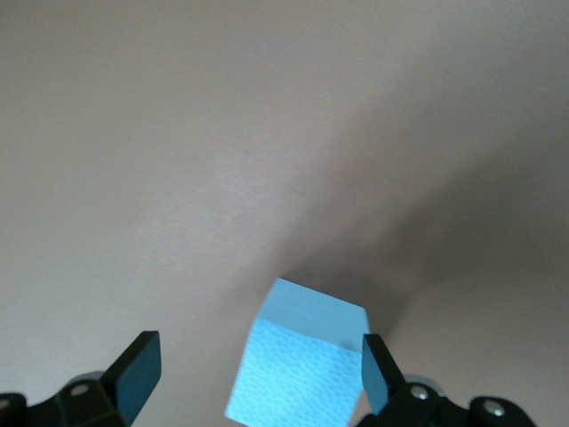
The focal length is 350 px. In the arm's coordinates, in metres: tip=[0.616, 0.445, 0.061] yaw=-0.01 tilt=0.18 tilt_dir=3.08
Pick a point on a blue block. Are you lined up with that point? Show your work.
Blue block: at (302, 365)
Going straight down, the gripper lands at: (264, 340)
Gap right in the picture ≈ 0.019 m
Gap up in the picture ≈ -0.010 m
Picture right, in the arm's axes = (cos(yaw), sin(yaw)) = (cos(-0.01), sin(-0.01)) = (1.000, -0.010)
Picture up, in the arm's axes = (-sin(yaw), cos(yaw)) = (0.010, 1.000)
Move = gap right × picture right + gap up × picture up = 0.019 × (1.000, -0.010) + (-0.010) × (0.010, 1.000) = (0.019, -0.010) m
Goal = tip + move = (0.616, 0.445) + (0.019, -0.010) = (0.635, 0.435) m
Length of the move = √(0.019² + (-0.010)²) = 0.021 m
Lined up (within 0.02 m)? 0.021 ≥ 0.02, so no
